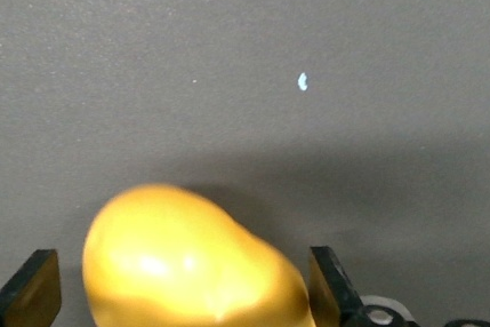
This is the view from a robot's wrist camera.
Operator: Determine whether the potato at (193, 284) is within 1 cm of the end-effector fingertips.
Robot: no
